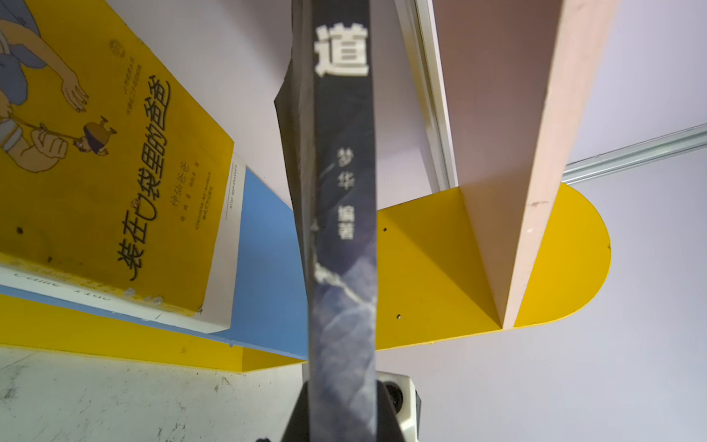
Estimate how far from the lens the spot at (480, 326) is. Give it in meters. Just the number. 0.40
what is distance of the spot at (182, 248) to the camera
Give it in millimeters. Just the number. 211
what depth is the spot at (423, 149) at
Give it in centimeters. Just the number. 54
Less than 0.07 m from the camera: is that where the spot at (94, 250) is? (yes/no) No
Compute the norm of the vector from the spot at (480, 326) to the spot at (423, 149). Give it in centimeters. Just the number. 28
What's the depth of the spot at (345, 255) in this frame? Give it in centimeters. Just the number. 6
